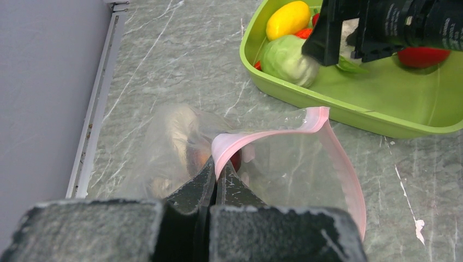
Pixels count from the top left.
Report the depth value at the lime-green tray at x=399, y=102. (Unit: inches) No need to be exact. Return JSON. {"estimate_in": 16}
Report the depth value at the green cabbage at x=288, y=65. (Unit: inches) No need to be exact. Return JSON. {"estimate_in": 14}
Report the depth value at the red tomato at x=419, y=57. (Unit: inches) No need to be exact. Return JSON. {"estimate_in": 16}
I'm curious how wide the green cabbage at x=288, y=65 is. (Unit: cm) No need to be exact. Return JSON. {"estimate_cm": 9}
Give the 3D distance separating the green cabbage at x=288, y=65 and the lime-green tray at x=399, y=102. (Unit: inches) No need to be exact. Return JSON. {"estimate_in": 9}
